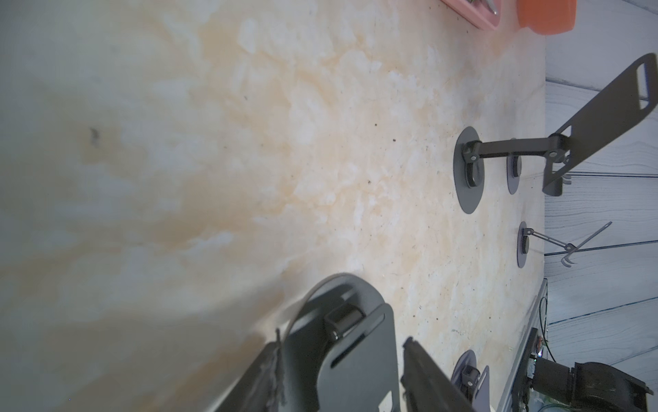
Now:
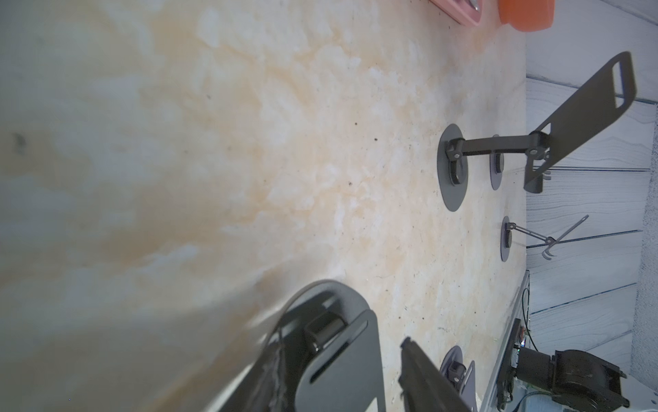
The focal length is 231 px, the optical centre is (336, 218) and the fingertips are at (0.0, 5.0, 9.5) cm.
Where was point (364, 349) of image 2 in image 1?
[380, 342]
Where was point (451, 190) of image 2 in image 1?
[467, 192]
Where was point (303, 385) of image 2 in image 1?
[325, 368]
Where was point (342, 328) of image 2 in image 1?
[360, 319]
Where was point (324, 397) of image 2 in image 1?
[343, 383]
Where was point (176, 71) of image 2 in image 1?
[219, 75]
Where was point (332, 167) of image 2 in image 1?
[352, 165]
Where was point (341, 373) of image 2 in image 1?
[358, 362]
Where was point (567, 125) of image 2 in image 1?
[588, 127]
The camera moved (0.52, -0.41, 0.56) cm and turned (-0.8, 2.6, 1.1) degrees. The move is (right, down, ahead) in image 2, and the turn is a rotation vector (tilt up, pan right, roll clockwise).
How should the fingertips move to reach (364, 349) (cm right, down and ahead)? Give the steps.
Same point in image 1: (380, 342)
Lens distortion: small
Corrected for the turn = (380, 342) rotated by (0.8, -2.6, -1.1) degrees = (371, 336)
Parallax in y = 336 - 349 = -13 px
Pixels from centre = 336 - 218 = 118 px
Depth = (focal length * move down - pixels from centre * move ahead) / parallax = (231 * (-0.41) - 118 * 0.56) / (-13) = (-94.71 - 66.08) / (-13) = -160.79 / (-13) = 12.4 cm
Right of the camera: about 1.5 cm
Down from the camera: about 6.6 cm
Offset = (right, down, depth) - fingertips = (1.5, 6.6, 12.4) - (0.0, 5.0, 9.5) = (1.5, 1.6, 2.9) cm
If I closed now, would that point be between the fingertips? no
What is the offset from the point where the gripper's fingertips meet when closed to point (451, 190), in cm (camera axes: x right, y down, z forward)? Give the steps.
Same point in image 1: (467, 192)
Lens distortion: small
Corrected for the turn = (467, 192) rotated by (0.8, -2.6, -1.1) degrees = (453, 187)
Parallax in y = 187 - 190 = -3 px, too small to triangulate
Estimated depth: about 24.5 cm
Right of the camera = (x - centre x) * depth / focal length = (451 - 336) * 24.5 / 231 = 12.2 cm
Down from the camera = (y - centre y) * depth / focal length = (190 - 218) * 24.5 / 231 = -3.0 cm
Offset = (right, down, depth) - fingertips = (12.2, -3.0, 24.5) - (0.0, 5.0, 9.5) = (12.2, -8.0, 15.0) cm
If I closed now, would that point be between the fingertips? no
